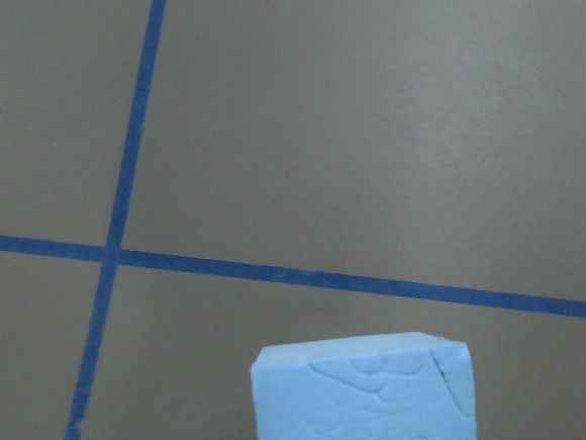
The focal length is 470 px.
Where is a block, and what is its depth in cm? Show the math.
Position in the image: (367, 410)
Edge pixels: (255, 409), (474, 409)
Size in pixels = 474 - 255 = 219 px
Physical size ~ 6.7 cm
Distance = focal length * physical size / size in pixels = 470 * 6.7 / 219 = 14.4 cm
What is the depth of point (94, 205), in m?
0.29
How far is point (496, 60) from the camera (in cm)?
31.1
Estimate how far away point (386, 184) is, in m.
0.30
